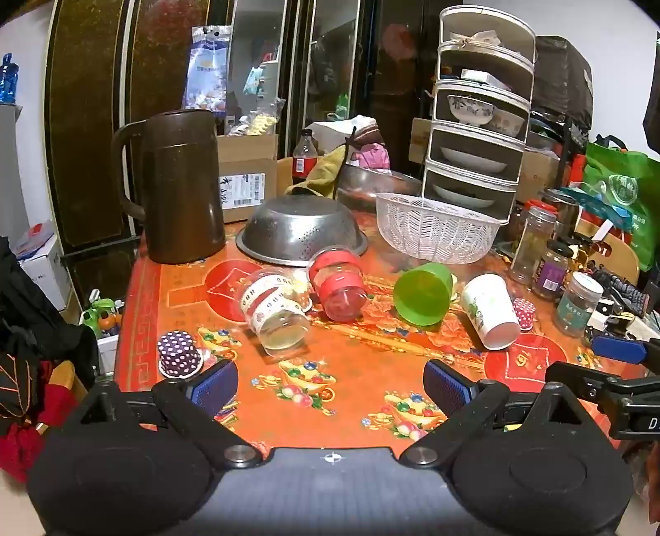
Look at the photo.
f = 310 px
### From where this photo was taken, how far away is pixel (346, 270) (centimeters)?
37.0 cm.

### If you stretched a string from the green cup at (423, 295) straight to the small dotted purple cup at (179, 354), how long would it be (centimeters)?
28.5 cm.

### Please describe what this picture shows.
The picture shows a black gripper in front of a cluttered table with a patterned orange-red covering, on which there are cups, jars, a brown pitcher, metal bowls, a white basket and a tiered stand holding dishes.

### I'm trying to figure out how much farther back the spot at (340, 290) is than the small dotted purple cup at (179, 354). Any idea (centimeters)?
8.6 cm.

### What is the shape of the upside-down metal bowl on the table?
The upside-down metal bowl is shaped like a rounded dome.

